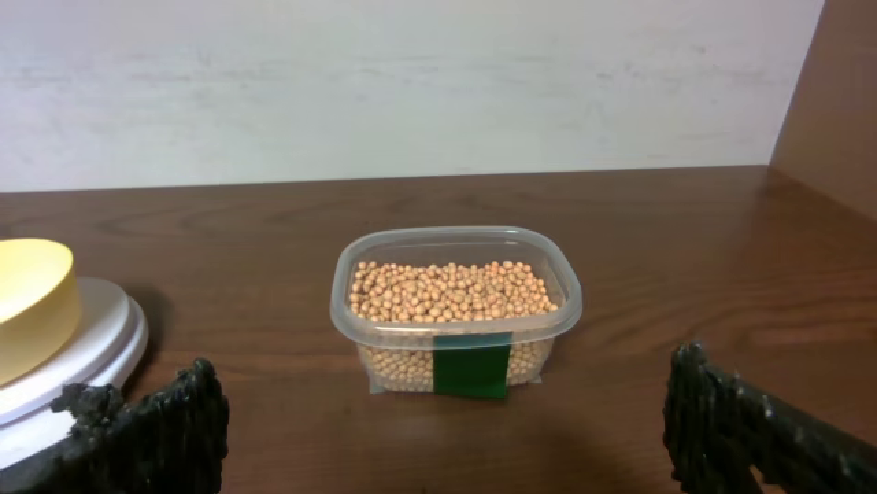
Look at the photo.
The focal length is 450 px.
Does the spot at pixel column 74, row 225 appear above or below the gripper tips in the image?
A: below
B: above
B: above
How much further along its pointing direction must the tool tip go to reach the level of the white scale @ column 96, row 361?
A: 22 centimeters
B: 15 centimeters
B: 15 centimeters
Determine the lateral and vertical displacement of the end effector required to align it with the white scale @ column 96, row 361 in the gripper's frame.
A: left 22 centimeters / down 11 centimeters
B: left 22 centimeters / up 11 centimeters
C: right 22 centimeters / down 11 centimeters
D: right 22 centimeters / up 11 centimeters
A: left 22 centimeters / down 11 centimeters
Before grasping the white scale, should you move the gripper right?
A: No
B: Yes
A: No
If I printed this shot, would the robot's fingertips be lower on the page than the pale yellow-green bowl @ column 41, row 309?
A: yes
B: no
A: yes
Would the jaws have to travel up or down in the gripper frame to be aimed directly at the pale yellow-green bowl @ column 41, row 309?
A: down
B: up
A: down
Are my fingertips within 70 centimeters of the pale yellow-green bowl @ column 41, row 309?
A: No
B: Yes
B: Yes
